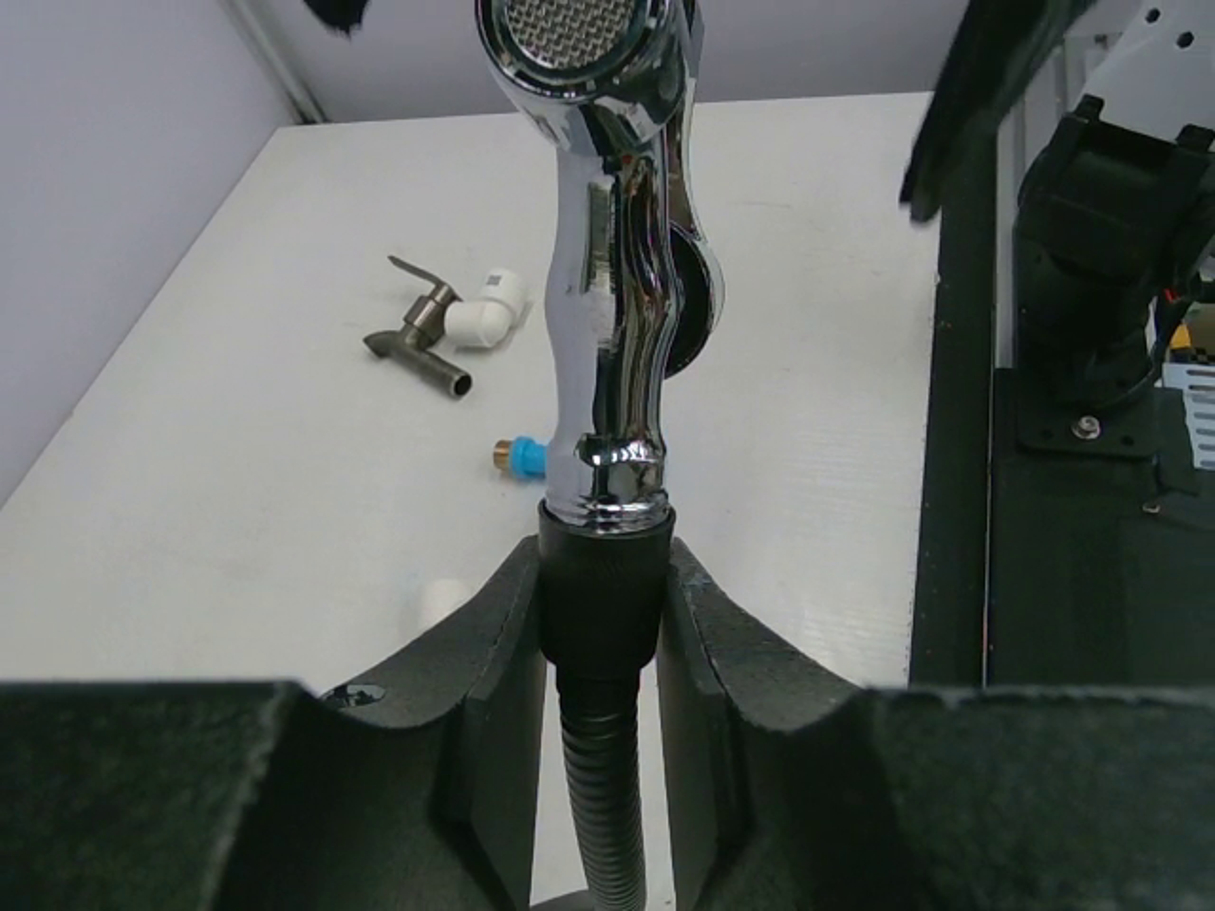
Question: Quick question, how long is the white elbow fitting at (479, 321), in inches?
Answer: About 2.7 in.

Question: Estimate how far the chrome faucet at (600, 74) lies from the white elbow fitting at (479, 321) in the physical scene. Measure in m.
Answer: About 0.477 m.

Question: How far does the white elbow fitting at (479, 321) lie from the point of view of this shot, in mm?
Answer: About 549 mm.

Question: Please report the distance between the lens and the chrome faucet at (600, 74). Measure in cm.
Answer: About 8.5 cm.

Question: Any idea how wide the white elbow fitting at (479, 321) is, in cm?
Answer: About 3.5 cm.

